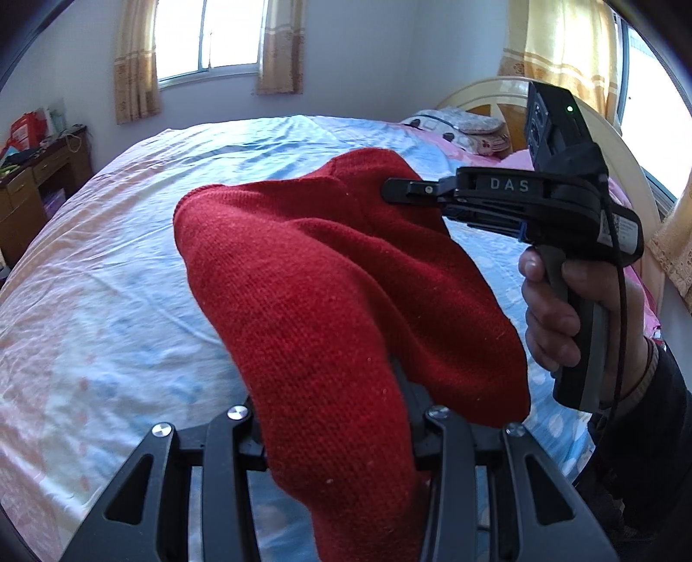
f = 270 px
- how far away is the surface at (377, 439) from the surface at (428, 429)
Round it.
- 0.02 m
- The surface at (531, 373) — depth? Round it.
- 0.21 m
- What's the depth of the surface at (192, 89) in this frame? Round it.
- 1.34 m
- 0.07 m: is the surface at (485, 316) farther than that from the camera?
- Yes
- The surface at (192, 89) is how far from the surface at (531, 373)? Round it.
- 2.41 m
